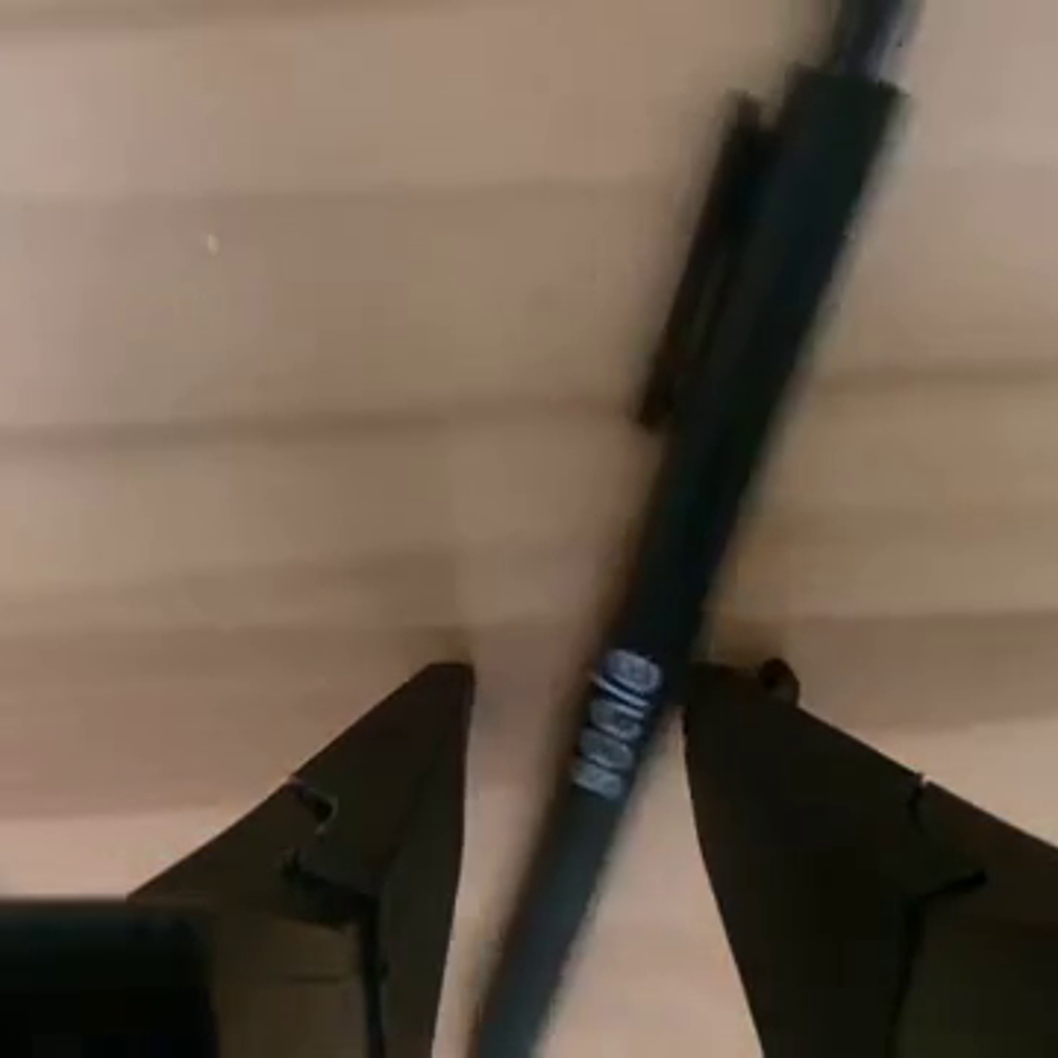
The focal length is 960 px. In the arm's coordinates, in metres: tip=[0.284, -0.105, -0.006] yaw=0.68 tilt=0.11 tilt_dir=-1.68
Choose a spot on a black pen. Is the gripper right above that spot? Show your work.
Black pen: pixel (792, 177)
Going straight down, the gripper lands at: (587, 698)
Offset right in the picture ≈ 0.016 m
Offset up in the picture ≈ 0.056 m
Picture right, in the arm's axes = (cos(yaw), sin(yaw)) = (cos(0.68), sin(0.68)) = (0.778, 0.629)
Picture up, in the arm's axes = (-sin(yaw), cos(yaw)) = (-0.629, 0.778)
Move = offset right × picture right + offset up × picture up = 0.016 × (0.778, 0.629) + 0.056 × (-0.629, 0.778) = (-0.023, 0.054) m
Goal = tip + move = (0.284, -0.105) + (-0.023, 0.054) = (0.261, -0.051) m
Length of the move = √((-0.023)² + 0.054²) = 0.059 m
Lined up (within 0.02 m)? 0.059 ≥ 0.02, so no
